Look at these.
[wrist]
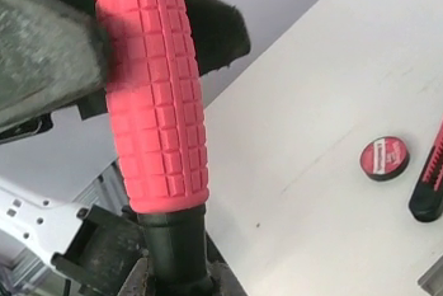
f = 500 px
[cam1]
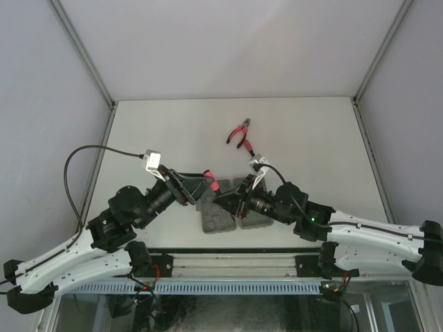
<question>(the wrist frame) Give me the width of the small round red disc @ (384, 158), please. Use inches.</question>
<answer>To fit around the small round red disc @ (384, 158), the fingers should spread 1.7 inches.</answer>
